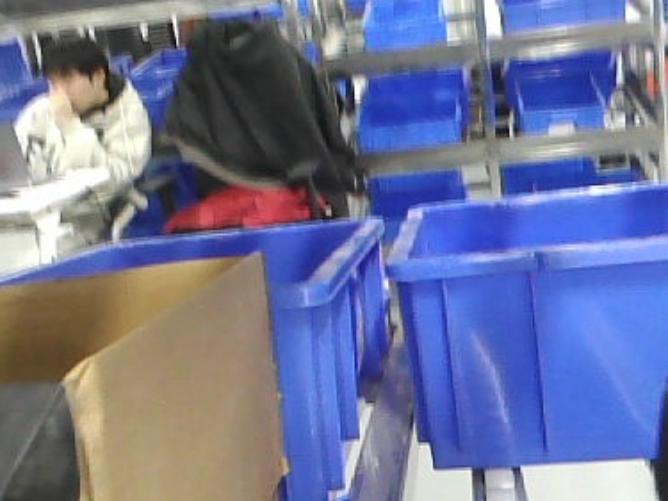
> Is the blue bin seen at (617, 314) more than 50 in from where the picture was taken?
no
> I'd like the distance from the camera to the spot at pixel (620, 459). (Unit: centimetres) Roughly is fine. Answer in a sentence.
The spot at pixel (620, 459) is at a depth of 71 cm.
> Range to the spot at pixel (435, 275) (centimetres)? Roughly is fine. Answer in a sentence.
In this image, the depth of the spot at pixel (435, 275) is roughly 69 cm.
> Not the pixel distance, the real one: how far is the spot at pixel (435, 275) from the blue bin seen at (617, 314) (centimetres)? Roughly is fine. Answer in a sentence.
Going straight from the spot at pixel (435, 275) to the blue bin seen at (617, 314) covers 14 cm.
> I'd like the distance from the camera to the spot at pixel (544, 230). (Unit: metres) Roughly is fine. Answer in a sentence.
Measured from the camera, the spot at pixel (544, 230) is 0.98 m away.
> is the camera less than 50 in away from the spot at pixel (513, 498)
yes
